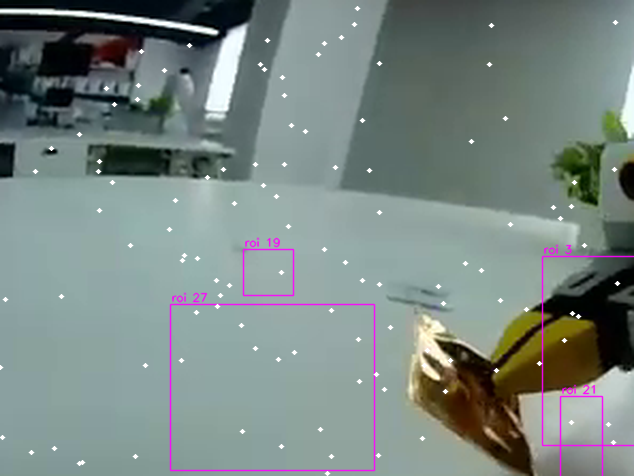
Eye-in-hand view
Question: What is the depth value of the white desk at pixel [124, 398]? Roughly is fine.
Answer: From the look of it, the white desk at pixel [124, 398] is 0.2m from the camera.

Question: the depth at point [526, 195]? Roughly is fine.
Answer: Along the camera's viewing axis, point [526, 195] is 2.6m out.

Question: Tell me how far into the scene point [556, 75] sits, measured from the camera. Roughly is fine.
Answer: The distance between the camera and point [556, 75] comes out to 2.4m.

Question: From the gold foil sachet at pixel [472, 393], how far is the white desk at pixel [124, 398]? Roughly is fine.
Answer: The real-world distance between the gold foil sachet at pixel [472, 393] and the white desk at pixel [124, 398] is approximately 0.2m.

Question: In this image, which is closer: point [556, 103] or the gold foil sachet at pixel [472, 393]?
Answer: In this photo, of point [556, 103] and the gold foil sachet at pixel [472, 393], the one closer to the camera is the gold foil sachet at pixel [472, 393].

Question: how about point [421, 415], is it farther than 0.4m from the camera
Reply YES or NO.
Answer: NO.

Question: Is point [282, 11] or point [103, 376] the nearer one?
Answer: Between point [282, 11] and point [103, 376], the one that comes first in depth is point [103, 376].

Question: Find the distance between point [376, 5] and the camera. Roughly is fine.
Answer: From the viewpoint of this photo, point [376, 5] is 2.8m away.

